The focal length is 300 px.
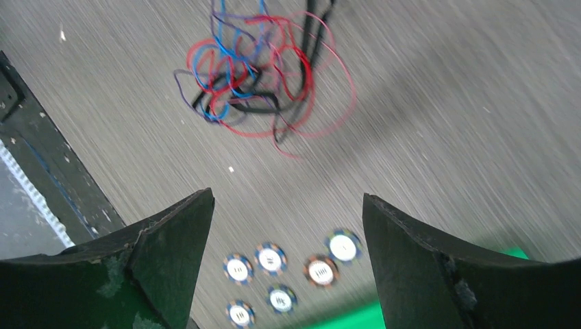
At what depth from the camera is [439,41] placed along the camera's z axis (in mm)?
257

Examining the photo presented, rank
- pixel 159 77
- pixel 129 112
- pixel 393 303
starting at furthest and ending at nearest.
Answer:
pixel 129 112, pixel 159 77, pixel 393 303

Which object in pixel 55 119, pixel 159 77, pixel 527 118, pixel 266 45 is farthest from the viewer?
pixel 55 119

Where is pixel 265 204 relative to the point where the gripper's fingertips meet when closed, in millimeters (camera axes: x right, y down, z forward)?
(-28, 28, 193)

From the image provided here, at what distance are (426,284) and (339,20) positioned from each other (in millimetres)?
258

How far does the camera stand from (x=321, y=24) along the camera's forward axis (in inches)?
11.07

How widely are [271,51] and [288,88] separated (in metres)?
0.041

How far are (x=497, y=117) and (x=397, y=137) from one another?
8.5 cm

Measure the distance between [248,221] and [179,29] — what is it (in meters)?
0.231

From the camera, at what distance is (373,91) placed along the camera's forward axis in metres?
0.282

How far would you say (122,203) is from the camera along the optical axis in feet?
1.330

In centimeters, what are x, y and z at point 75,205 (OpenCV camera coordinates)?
(-31.9, 5.8, 43.2)

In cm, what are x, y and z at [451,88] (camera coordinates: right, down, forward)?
(14.3, -6.9, 26.3)

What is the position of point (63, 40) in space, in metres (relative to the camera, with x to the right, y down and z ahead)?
(-0.292, -0.159, 0.374)

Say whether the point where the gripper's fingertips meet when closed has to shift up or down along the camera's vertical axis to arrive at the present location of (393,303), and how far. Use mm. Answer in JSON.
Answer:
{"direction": "down", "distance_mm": 32}

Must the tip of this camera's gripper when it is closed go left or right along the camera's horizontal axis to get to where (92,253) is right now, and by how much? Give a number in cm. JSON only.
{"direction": "left", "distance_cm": 4.5}

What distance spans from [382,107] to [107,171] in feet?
1.194

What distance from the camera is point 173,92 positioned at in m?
0.344

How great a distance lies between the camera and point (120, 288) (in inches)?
2.79

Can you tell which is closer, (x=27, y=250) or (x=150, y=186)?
(x=150, y=186)

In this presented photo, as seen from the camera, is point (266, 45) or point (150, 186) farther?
point (150, 186)

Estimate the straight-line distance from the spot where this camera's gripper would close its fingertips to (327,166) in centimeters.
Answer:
16.7

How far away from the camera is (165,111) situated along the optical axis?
0.353 metres

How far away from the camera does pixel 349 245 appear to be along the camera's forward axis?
321 millimetres

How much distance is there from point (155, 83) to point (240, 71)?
0.111 metres

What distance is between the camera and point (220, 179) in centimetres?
35.2
